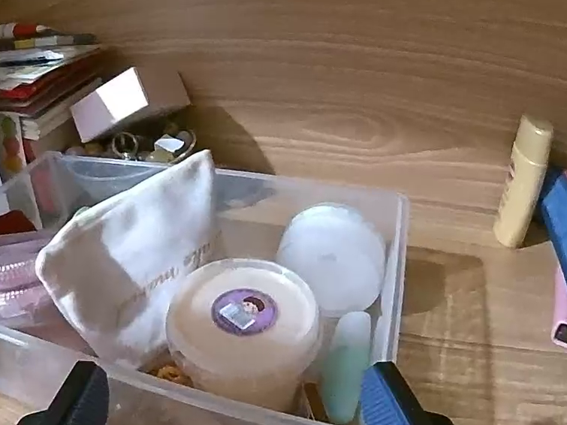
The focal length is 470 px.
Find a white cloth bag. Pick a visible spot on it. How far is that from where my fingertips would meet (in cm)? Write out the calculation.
Where the fingertips would meet: pixel (235, 384), depth: about 12.9 cm
White cloth bag: pixel (116, 266), depth: about 22.3 cm
Ahead = object depth - fingertip depth = 22.3 - 12.9 = 9.4 cm
Right of the fingertips: about -5.7 cm
Down from the fingertips: about -3.2 cm
Distance = sqrt(ahead^2 + right^2 + down^2) = sqrt(9.4^2 + (-5.7)^2 + (-3.2)^2) = 11.4 cm
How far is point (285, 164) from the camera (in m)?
0.401
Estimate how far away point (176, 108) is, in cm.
37.6
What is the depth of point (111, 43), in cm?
38.0
